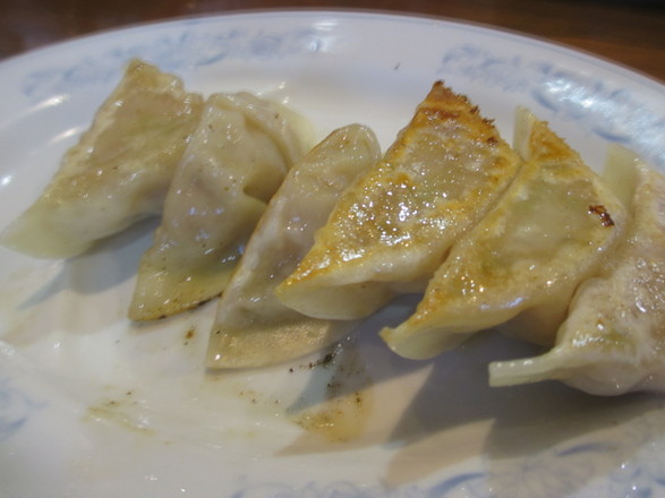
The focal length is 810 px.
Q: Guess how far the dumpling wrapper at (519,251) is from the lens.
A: 21.0 centimeters
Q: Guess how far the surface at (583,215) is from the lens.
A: 21.4 centimeters
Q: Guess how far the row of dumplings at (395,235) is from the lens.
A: 21.7 centimeters
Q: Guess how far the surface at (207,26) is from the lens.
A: 34.6 centimeters
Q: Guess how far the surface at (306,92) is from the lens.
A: 33.3 centimeters
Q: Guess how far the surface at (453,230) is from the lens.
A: 21.8 centimeters
